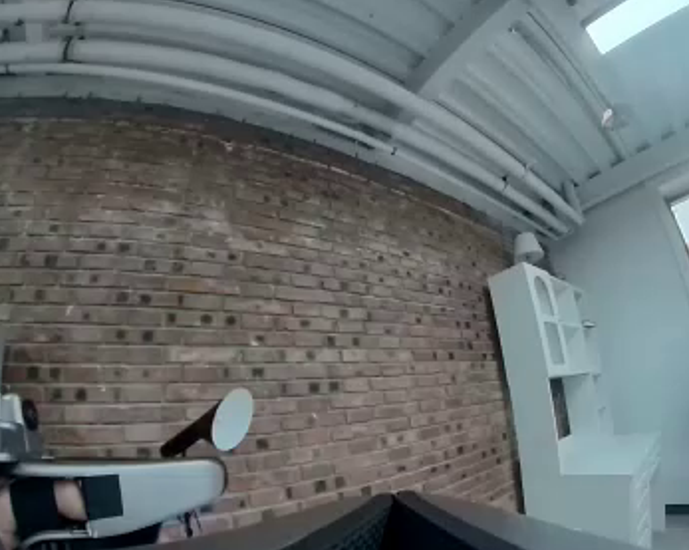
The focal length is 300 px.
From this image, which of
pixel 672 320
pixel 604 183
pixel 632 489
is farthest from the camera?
pixel 604 183

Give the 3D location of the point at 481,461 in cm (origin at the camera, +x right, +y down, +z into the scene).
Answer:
(66.3, 91.7, 118.6)

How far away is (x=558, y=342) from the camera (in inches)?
54.49

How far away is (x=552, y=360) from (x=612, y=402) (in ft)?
3.87

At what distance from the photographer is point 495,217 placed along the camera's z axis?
218.3 cm

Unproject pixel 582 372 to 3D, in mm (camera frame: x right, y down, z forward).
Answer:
(1494, 561, 1442)

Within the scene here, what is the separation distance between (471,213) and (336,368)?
1.53 meters

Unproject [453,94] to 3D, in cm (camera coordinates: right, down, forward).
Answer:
(59.6, -110.6, 164.7)

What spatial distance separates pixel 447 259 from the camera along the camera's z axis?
167.0cm

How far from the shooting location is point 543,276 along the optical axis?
154.7 cm

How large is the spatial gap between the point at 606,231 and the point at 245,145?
271.4cm

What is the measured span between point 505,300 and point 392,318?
2.444 feet

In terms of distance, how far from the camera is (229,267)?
1.08m

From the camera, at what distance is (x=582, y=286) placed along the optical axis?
6.883ft

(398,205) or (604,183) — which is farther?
(604,183)

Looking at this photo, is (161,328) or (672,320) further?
(672,320)

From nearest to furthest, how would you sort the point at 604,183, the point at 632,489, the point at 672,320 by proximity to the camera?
the point at 632,489 < the point at 672,320 < the point at 604,183

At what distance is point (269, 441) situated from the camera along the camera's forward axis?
2.883 ft

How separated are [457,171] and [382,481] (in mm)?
1788

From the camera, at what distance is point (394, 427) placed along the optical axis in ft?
3.55

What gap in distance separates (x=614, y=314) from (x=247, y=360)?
263.0 centimetres

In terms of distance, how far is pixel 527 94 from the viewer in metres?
1.59

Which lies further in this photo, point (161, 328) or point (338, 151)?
point (338, 151)
